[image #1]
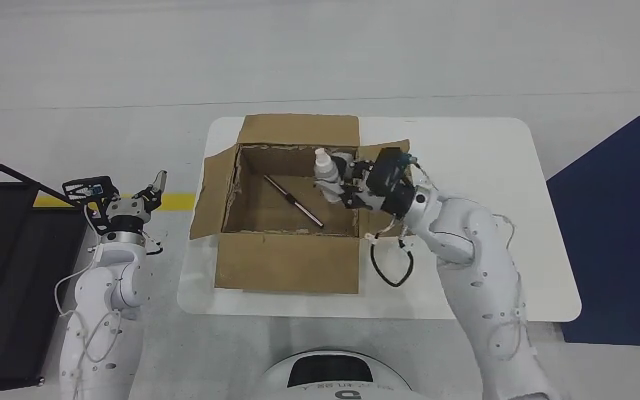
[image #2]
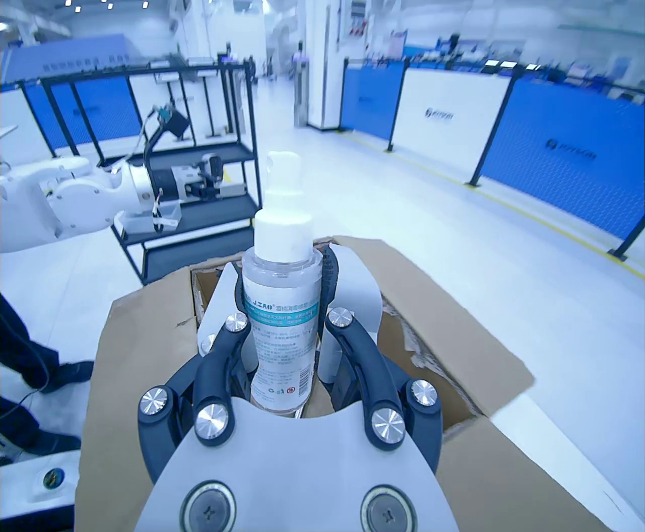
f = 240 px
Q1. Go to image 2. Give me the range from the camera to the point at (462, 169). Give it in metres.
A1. Approx. 2.85m.

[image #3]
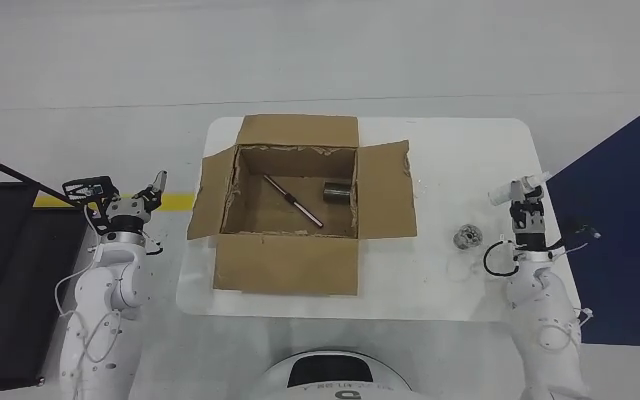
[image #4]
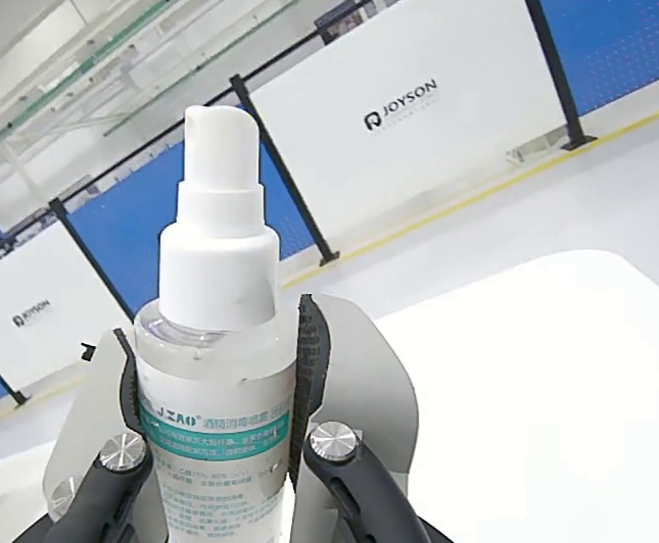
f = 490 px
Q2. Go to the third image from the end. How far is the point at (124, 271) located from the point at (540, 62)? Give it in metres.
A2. Approx. 4.88m.

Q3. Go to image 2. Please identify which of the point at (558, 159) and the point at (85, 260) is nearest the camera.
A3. The point at (85, 260).

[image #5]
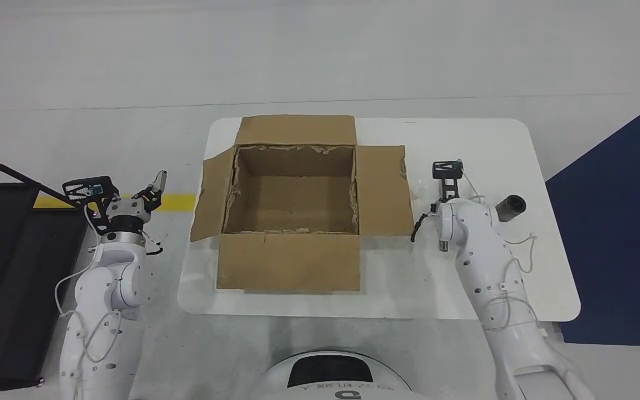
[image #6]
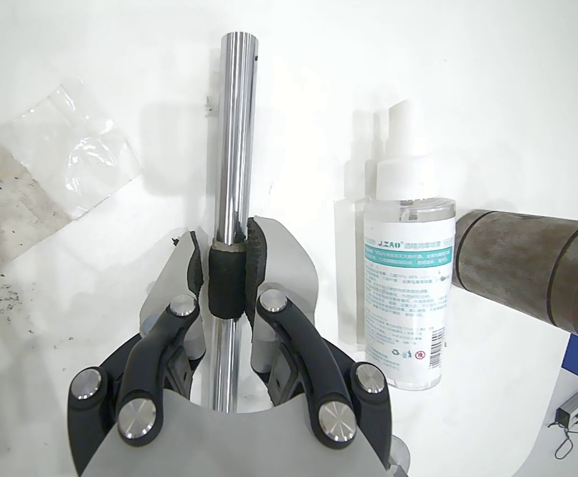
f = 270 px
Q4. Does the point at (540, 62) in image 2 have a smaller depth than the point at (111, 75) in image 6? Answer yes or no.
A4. No.

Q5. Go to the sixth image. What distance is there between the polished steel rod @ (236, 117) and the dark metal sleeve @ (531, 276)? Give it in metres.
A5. Approx. 0.15m.

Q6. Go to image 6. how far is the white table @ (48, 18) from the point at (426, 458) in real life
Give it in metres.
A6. Approx. 0.36m.

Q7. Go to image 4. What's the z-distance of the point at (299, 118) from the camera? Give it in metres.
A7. Approx. 2.93m.

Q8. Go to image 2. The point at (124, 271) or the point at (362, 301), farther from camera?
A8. The point at (124, 271).

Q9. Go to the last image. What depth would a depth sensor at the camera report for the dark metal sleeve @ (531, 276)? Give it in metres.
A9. Approx. 0.13m.

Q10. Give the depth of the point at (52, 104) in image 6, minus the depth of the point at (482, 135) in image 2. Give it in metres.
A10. -2.43m.

